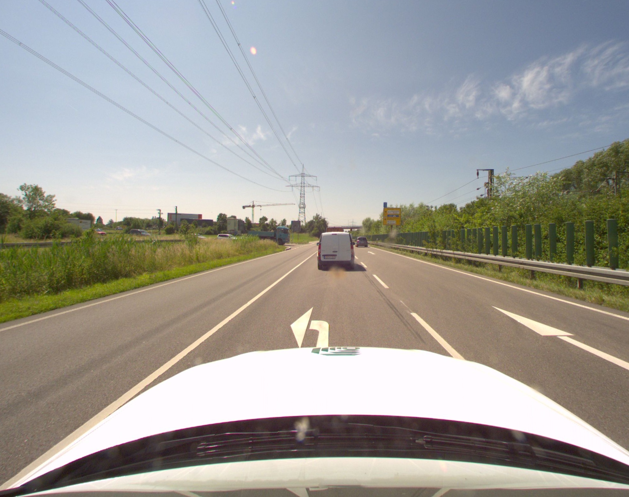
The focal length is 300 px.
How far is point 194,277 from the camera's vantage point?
486 inches

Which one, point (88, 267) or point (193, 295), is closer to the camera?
point (193, 295)

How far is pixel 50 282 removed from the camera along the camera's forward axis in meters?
9.15

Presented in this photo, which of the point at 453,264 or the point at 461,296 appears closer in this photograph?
the point at 461,296

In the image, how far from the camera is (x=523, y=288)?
8.17 m

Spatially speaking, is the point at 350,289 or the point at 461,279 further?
the point at 461,279

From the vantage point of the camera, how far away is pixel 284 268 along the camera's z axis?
1535cm

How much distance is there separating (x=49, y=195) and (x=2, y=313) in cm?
8033

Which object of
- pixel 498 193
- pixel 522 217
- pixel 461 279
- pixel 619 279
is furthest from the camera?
pixel 498 193

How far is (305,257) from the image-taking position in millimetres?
22954

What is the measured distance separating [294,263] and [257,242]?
60.1 feet

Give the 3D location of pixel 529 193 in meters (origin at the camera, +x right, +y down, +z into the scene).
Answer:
(12.27, -3.10, 16.07)

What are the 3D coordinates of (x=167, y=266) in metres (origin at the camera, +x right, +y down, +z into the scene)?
(-7.17, 0.83, 15.13)

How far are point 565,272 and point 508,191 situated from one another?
998 cm

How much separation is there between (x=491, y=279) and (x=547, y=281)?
5.25ft

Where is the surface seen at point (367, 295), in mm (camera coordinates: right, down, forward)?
(1410, 1202, 7761)

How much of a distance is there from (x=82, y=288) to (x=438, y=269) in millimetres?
13431

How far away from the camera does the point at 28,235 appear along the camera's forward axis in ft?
174

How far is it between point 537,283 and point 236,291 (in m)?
8.96

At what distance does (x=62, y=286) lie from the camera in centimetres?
951

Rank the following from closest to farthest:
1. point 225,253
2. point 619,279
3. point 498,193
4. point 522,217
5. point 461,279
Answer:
point 619,279, point 461,279, point 522,217, point 498,193, point 225,253

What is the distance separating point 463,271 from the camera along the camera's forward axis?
1243 cm

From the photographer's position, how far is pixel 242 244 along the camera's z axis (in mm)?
30369
